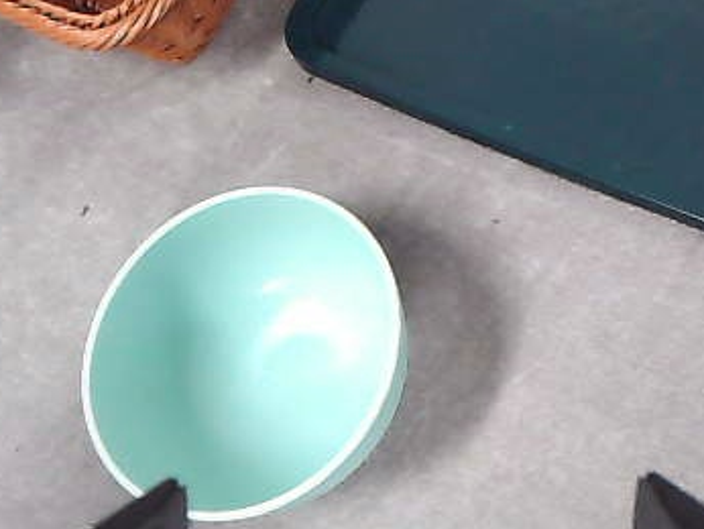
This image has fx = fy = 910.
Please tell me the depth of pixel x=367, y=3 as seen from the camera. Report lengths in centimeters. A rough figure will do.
Roughly 43 cm
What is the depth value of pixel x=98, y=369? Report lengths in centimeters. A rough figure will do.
Roughly 36 cm
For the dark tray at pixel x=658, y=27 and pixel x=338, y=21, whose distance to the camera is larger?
Pixel x=338, y=21
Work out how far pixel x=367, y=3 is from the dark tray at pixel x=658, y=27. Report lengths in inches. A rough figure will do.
Roughly 5 in
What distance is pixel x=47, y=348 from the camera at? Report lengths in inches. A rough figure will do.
Roughly 16 in
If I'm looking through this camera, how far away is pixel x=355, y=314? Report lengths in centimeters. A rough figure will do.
Roughly 37 cm
